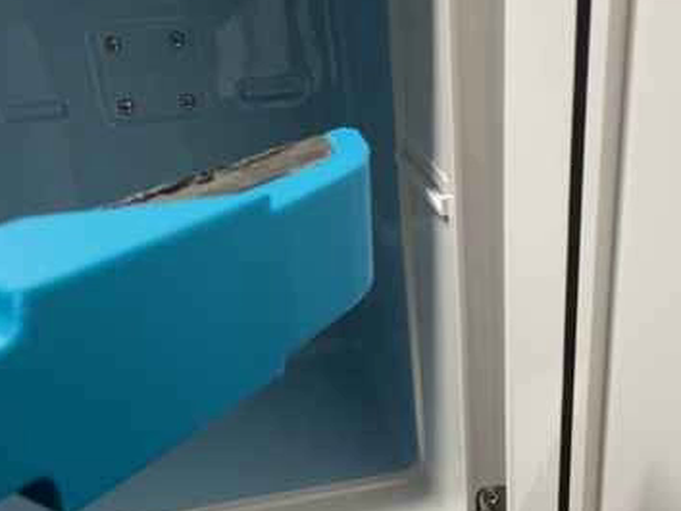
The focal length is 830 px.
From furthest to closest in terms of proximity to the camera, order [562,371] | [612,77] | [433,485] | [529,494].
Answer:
[433,485], [529,494], [562,371], [612,77]

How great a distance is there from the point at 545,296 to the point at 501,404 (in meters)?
0.057

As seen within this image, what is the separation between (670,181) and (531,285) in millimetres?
61

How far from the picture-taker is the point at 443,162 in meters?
0.270

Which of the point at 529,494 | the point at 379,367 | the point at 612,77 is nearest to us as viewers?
the point at 612,77

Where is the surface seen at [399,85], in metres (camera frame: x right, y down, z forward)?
(0.023, -0.064, 0.322)

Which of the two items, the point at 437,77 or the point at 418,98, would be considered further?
the point at 418,98

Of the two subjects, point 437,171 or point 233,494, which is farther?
point 233,494

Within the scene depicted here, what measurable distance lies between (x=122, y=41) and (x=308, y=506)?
24.3 cm

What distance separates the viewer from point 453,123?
0.836 ft

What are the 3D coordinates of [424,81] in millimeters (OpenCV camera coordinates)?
(28, -58, 283)

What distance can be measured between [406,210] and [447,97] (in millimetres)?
86

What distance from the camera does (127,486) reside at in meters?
0.405

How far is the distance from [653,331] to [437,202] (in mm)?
85

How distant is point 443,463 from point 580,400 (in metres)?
0.110

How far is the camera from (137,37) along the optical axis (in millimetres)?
432

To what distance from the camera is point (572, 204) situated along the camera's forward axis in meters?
0.230

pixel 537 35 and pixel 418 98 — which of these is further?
pixel 418 98

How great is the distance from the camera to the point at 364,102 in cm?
40.7

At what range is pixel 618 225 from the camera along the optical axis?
0.223 m

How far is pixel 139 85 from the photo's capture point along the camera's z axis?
0.440 m

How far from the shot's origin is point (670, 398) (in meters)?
0.224

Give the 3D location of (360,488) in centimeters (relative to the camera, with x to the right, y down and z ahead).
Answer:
(0.9, 11.0, 39.0)
